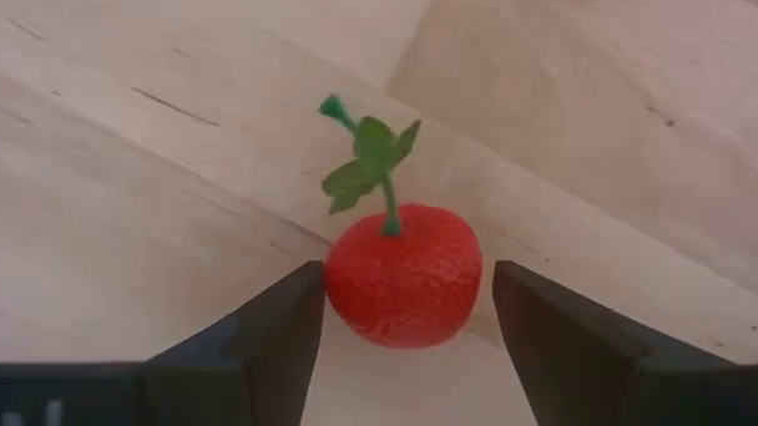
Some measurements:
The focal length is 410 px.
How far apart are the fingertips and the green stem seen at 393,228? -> 17mm
